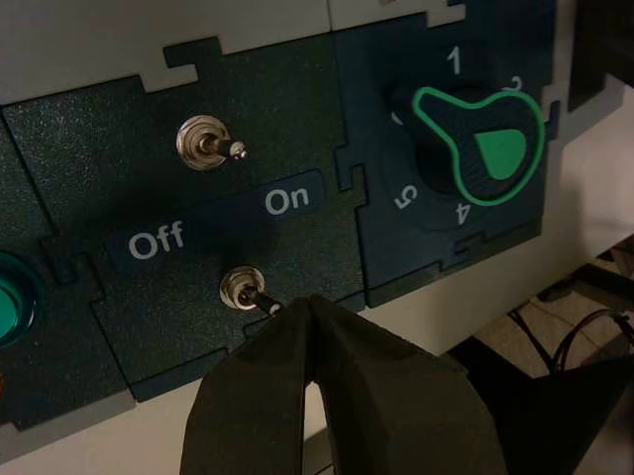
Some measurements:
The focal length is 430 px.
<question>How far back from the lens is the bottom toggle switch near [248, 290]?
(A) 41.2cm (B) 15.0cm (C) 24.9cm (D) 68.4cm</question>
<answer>(B) 15.0cm</answer>
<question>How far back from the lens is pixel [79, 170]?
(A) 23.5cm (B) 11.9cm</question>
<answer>(B) 11.9cm</answer>
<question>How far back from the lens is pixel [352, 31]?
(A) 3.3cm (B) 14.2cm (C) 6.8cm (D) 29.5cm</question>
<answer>(B) 14.2cm</answer>
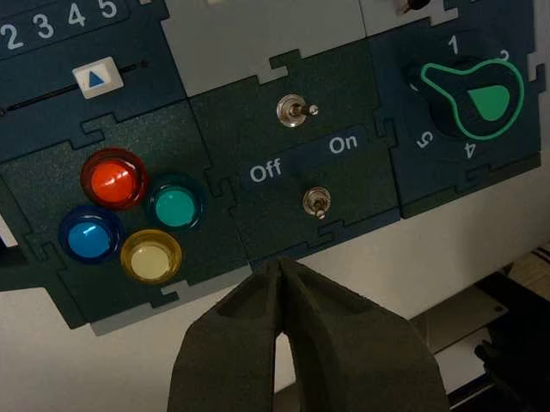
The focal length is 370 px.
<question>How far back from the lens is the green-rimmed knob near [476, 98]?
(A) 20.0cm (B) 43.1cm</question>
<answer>(A) 20.0cm</answer>
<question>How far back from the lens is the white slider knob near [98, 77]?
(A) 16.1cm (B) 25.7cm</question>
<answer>(A) 16.1cm</answer>
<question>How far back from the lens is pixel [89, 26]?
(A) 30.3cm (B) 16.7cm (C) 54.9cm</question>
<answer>(B) 16.7cm</answer>
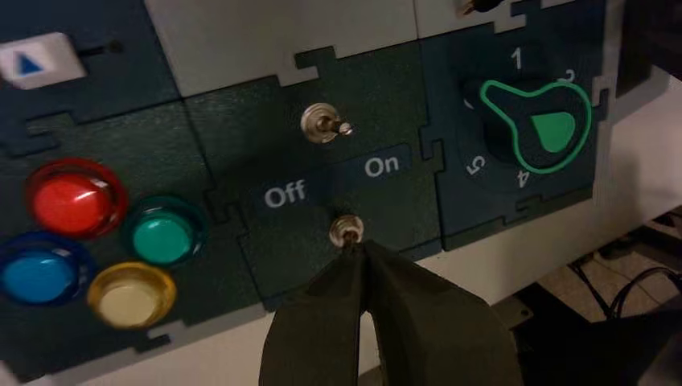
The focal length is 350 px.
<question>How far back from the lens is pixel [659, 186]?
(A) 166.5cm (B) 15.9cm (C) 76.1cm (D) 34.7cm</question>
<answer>(D) 34.7cm</answer>
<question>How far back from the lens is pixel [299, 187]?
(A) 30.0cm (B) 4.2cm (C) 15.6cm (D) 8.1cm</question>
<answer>(C) 15.6cm</answer>
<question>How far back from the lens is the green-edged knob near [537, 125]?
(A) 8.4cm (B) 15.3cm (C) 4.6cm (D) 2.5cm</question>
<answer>(B) 15.3cm</answer>
